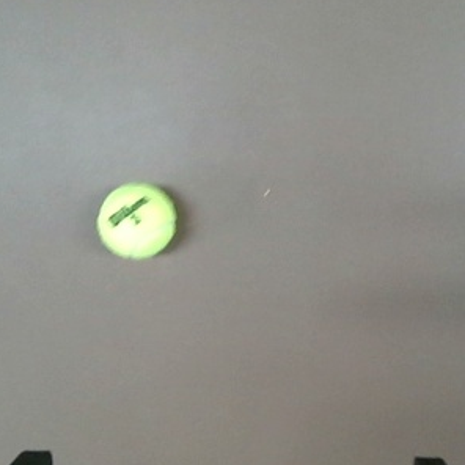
Does the ball at (135, 222) stretch wider than 40 millimetres?
yes
From this vantage point, how far off is the ball at (135, 222)?
approximately 539 millimetres
